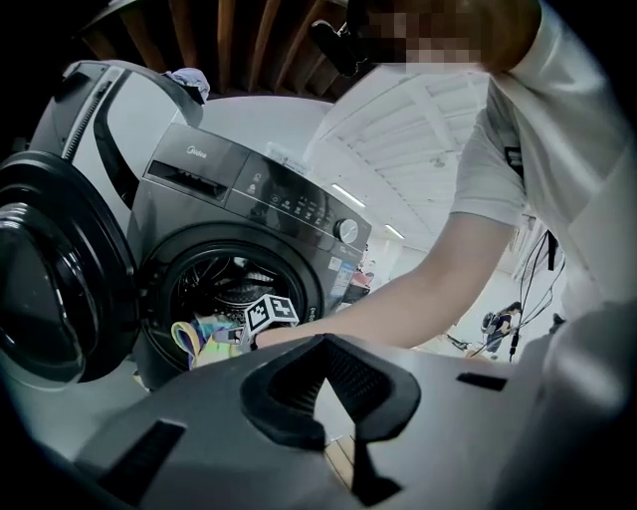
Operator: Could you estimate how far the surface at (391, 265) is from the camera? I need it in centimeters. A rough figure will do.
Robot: 575
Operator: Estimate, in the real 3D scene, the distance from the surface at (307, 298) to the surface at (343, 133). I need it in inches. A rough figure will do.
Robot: 105
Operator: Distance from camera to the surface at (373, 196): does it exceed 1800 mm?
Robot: Yes
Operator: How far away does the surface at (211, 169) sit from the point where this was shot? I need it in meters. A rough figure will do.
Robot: 0.23
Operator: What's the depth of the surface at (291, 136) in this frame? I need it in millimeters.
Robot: 1477
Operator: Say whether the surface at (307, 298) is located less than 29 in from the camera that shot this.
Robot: Yes
